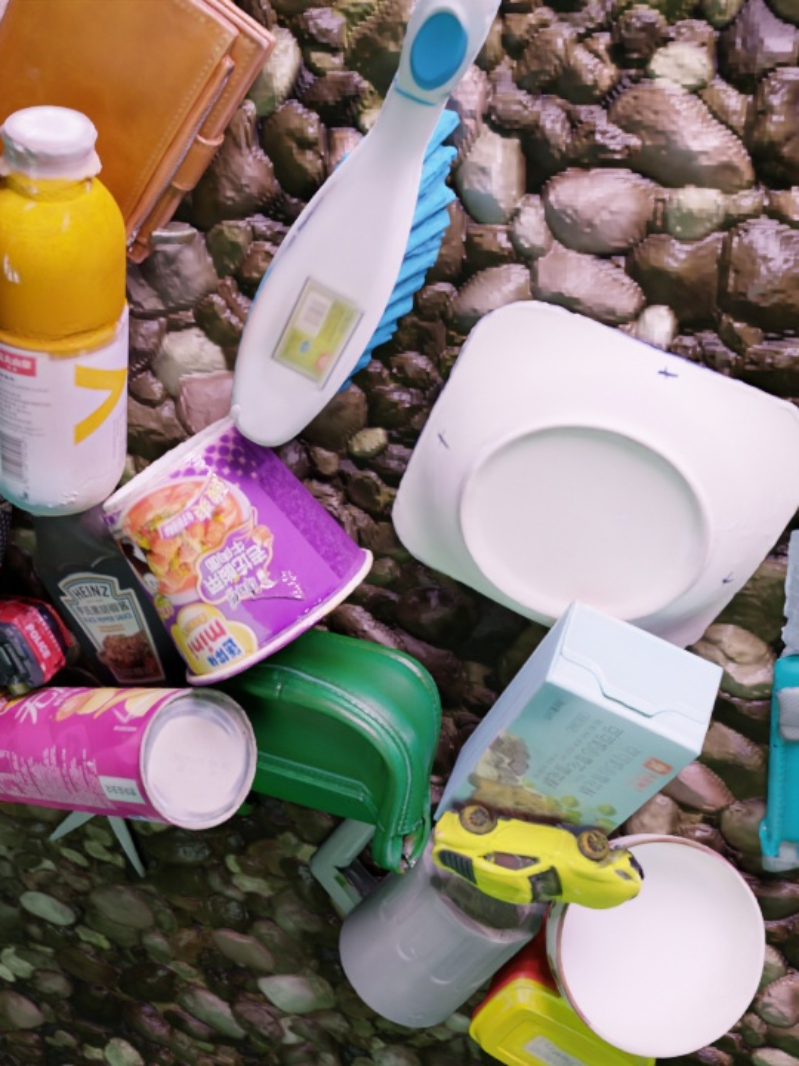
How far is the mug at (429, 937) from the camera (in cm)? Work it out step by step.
Opposite edges: (341, 963), (544, 909)
Real size ≈ 12.2 cm
Size in pixels = √((544 − 341)² + (963 − 909)²) = 210 px
Focal length ≈ 1360 px
Depth = focal length × real size ÷ size in pixels = 1360 × 12.2 ÷ 210 = 79.0 cm
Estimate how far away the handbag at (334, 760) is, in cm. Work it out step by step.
Opposite edges: (377, 644), (379, 866)
Real size ≈ 11.9 cm
Size in pixels = √((379 − 377)² + (866 − 644)²) = 222 px
Depth = focal length × real size ÷ size in pixels = 1360 × 11.9 ÷ 222 = 72.9 cm
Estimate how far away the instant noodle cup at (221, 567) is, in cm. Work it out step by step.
Opposite edges: (158, 458), (294, 640)
Real size ≈ 11.1 cm
Size in pixels = √((294 − 158)² + (640 − 458)²) = 227 px
Depth = focal length × real size ÷ size in pixels = 1360 × 11.1 ÷ 227 = 66.5 cm
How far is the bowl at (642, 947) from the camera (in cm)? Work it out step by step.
Opposite edges: (656, 834), (656, 1058)
Real size ≈ 12.0 cm
Size in pixels = 1058 − 834 = 224 px
Depth = focal length × real size ÷ size in pixels = 1360 × 12.0 ÷ 224 = 72.9 cm
